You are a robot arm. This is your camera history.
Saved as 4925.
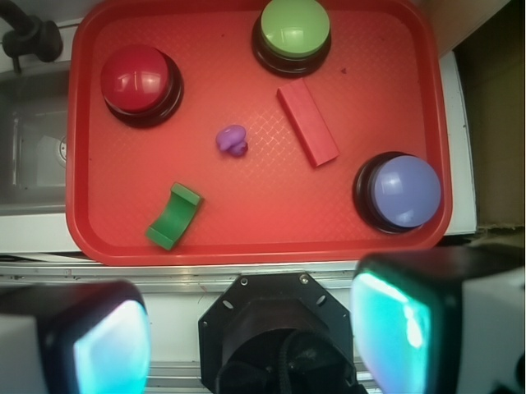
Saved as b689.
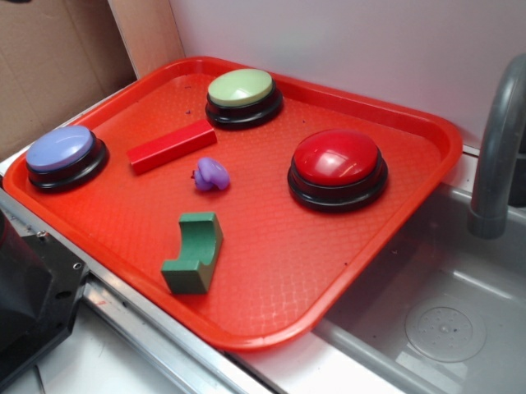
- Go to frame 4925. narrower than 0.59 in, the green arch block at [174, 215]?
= No.
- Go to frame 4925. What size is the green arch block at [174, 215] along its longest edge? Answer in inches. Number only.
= 2.5
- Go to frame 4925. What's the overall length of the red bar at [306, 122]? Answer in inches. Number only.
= 3.6
